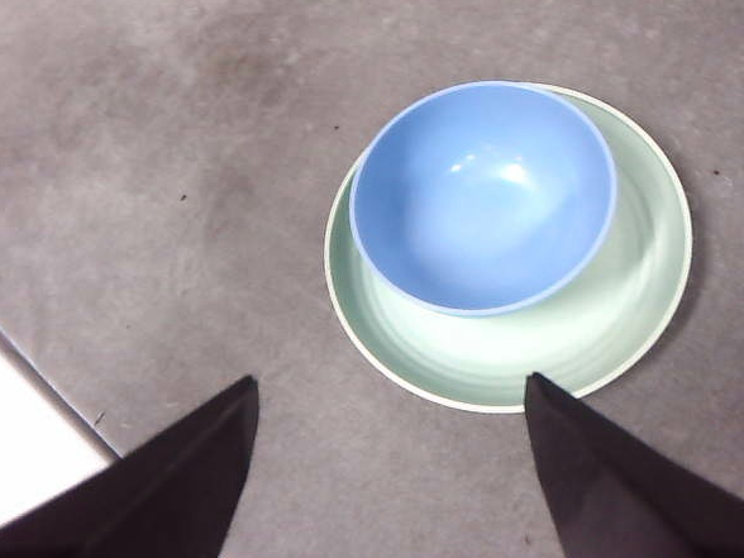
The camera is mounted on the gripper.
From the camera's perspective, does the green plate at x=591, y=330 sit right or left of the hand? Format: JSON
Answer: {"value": "right"}
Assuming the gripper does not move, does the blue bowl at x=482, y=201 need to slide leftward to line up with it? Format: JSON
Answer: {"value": true}
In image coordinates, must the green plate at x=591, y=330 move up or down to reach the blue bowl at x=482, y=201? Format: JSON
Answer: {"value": "up"}
